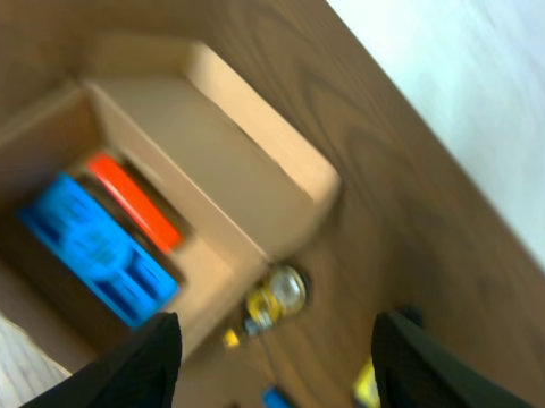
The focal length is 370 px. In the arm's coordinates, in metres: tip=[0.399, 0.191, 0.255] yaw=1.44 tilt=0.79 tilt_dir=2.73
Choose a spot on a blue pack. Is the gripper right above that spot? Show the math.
Blue pack: pixel (66, 219)
Going straight down, the gripper lands at: (202, 328)
Offset right in the picture: about -0.118 m
Offset up in the picture: about 0.086 m
Picture right, in the arm's axes = (cos(yaw), sin(yaw)) = (cos(1.44), sin(1.44)) = (0.130, 0.991)
Picture up, in the arm's axes = (-sin(yaw), cos(yaw)) = (-0.991, 0.130)
Move = offset right * picture right + offset up * picture up = -0.118 * (0.130, 0.991) + 0.086 * (-0.991, 0.130) = (-0.101, -0.106) m
Target = tip + move = (0.399, 0.191) + (-0.101, -0.106) = (0.298, 0.085) m
Distance to move = sqrt((-0.101)^2 + (-0.106)^2) = 0.146 m
Lined up (within 0.02 m)? 0.146 >= 0.02, so no
